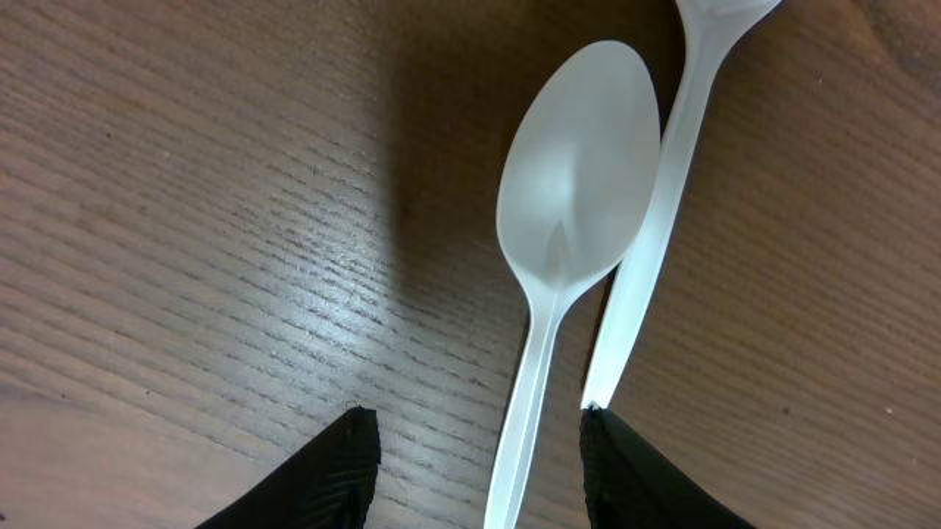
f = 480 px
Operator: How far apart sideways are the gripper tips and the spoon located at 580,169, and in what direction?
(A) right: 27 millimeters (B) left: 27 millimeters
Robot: A
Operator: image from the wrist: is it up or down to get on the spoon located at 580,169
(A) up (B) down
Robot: A
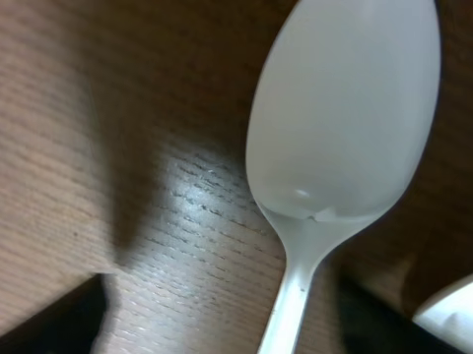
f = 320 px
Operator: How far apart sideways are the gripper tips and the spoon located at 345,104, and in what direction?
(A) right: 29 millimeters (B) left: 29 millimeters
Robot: A
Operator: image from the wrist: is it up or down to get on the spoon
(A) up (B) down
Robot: A
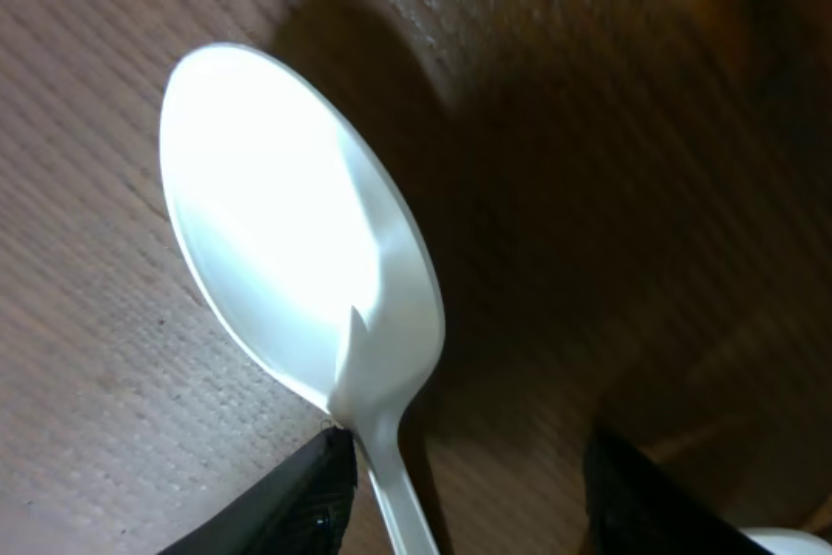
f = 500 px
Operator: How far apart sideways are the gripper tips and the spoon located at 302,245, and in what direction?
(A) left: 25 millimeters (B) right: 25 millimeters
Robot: A
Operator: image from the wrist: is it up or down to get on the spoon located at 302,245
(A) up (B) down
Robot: A
